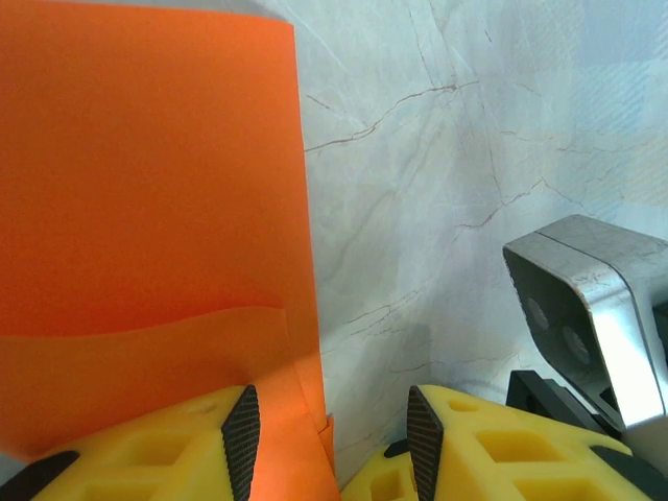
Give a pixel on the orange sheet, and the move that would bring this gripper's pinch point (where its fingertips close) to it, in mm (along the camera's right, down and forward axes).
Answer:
(146, 209), offset (-32, -42, -23)

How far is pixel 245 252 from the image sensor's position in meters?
0.085

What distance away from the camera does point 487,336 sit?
177 mm

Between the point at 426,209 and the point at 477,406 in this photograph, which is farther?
the point at 426,209

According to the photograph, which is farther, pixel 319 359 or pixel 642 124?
pixel 642 124

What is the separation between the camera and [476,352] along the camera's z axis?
6.81 inches

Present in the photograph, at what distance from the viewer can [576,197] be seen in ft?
0.703

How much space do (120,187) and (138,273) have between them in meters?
0.015

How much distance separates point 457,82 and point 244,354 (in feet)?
0.322

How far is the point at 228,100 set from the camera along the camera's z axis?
7.5cm

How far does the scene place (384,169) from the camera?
10.9 centimetres

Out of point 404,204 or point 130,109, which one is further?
point 404,204

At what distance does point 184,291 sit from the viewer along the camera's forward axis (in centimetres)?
7.7

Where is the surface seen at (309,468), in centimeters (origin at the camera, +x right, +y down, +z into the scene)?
(-0.5, 6.0, 11.2)

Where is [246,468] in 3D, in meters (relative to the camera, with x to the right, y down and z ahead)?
(-0.017, 0.045, 0.084)

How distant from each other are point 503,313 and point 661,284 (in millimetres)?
107

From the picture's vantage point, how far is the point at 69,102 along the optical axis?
0.059 m

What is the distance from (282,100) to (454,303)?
101mm
